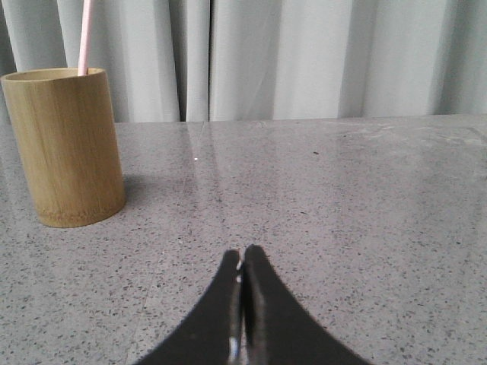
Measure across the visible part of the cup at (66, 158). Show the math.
Real span ≈ 14.8 cm
Edge pixels: (52, 68), (78, 226)
Apparent span = √((78 − 52)² + (226 − 68)²) = 160 px
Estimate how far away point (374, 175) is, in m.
0.43
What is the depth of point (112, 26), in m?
0.64
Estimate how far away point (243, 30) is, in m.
0.63
